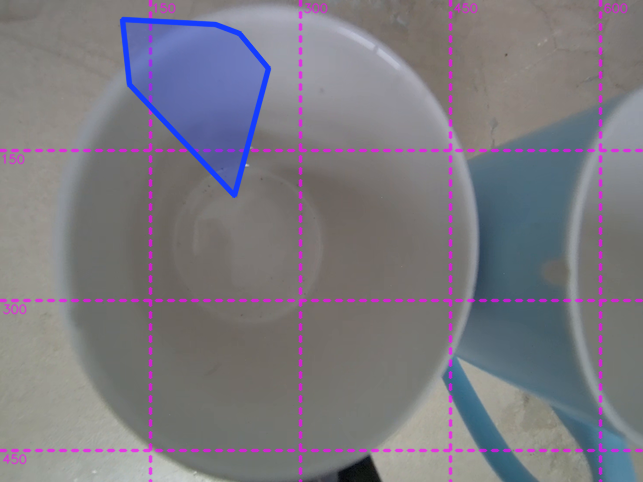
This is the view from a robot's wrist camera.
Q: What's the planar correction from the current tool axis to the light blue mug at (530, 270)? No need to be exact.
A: 5 cm to the right and 6 cm up, roughly.
